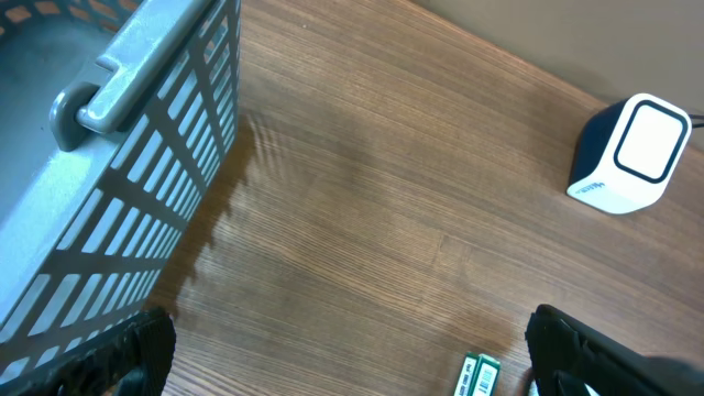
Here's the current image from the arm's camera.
Would the gripper still be short of the grey slatted basket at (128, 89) after advancing 8 cm in the direction it points? Yes or no?
Answer:
no
Are you pointing at the grey slatted basket closely enough that the miss is under 4 cm? Yes or no?
Answer:
no
